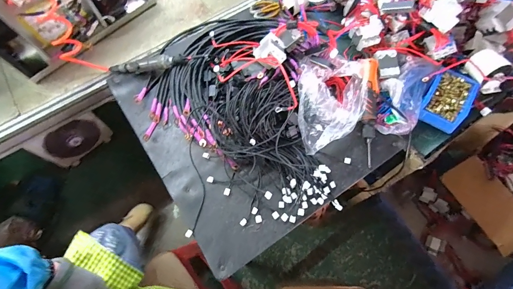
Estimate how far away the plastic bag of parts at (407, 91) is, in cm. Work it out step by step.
Edge pixels: (417, 58), (385, 134)
True size across the view ≈ 22.9 cm
Size in the image = √((417 − 385)² + (134 − 58)²) = 82 px
Focal length ≈ 270 px
Depth = focal length × true size ÷ size in the image = 270 × 22.9 ÷ 82 = 75.4 cm
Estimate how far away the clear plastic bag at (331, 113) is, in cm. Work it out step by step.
Edge pixels: (308, 59), (308, 154)
True size across the view ≈ 26.4 cm
Size in the image = 154 − 59 = 95 px
Depth = focal length × true size ÷ size in the image = 270 × 26.4 ÷ 95 = 75.0 cm
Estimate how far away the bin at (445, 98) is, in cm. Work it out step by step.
Edge pixels: (462, 74), (435, 128)
True size across the view ≈ 16.8 cm
Size in the image = √((462 − 435)² + (128 − 74)²) = 60 px
Depth = focal length × true size ÷ size in the image = 270 × 16.8 ÷ 60 = 75.6 cm
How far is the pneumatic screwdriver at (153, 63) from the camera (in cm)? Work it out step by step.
Edge pixels: (108, 71), (187, 58)
True size across the view ≈ 24.9 cm
Size in the image = √((187 − 108)² + (71 − 58)²) = 80 px
Depth = focal length × true size ÷ size in the image = 270 × 24.9 ÷ 80 = 84.0 cm
